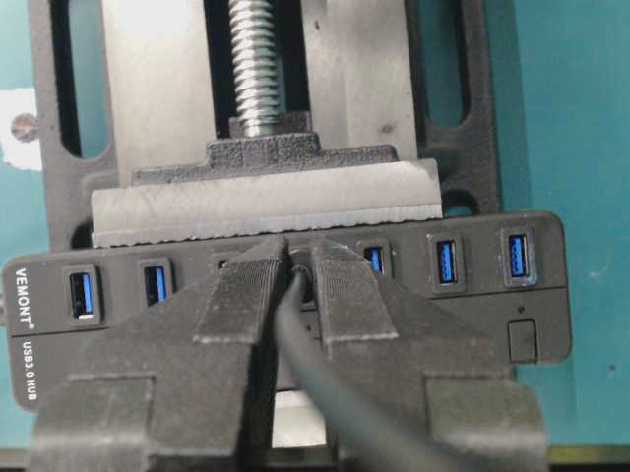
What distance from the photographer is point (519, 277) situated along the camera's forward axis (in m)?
0.188

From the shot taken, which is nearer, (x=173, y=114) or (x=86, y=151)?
(x=173, y=114)

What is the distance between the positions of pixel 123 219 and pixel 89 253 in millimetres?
14

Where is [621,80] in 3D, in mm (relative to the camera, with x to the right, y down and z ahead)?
(116, -61, 240)

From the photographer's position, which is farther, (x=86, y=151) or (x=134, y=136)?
(x=86, y=151)

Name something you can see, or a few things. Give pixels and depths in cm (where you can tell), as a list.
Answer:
- fixed hub (535, 294): 18.8 cm
- USB (302, 278)

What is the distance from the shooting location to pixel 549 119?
0.788ft

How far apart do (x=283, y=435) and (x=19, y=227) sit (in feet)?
0.420

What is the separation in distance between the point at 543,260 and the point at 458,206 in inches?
2.12

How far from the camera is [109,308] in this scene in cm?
18.6

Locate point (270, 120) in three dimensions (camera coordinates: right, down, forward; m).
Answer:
(-0.013, -0.038, 0.197)

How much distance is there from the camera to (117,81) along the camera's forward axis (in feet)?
0.685

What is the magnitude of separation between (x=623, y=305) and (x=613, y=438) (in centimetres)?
5.2

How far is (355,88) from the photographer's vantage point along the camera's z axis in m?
0.210

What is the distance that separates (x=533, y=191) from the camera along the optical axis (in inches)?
9.50

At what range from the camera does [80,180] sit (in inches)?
9.00

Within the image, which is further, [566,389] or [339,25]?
[566,389]

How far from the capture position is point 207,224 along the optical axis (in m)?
0.187
